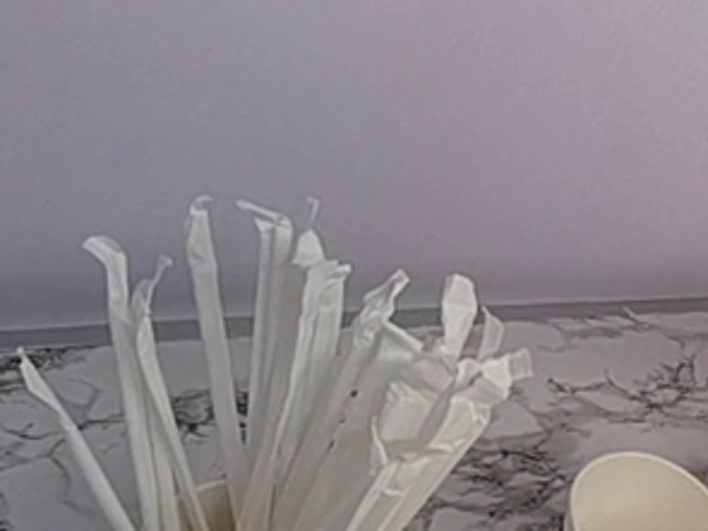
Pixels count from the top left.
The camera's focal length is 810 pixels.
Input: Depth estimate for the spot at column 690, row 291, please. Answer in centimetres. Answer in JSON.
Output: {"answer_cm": 75.0}
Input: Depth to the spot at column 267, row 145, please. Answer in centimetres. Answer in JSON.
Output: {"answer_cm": 54.1}
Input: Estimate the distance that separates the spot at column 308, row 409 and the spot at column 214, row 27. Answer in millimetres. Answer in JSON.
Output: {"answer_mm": 283}
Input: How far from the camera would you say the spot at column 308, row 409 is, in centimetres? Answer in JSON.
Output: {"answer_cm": 29.6}
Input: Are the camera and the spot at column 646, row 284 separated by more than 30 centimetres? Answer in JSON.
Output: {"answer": true}
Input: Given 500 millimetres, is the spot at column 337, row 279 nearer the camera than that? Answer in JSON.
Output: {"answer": true}
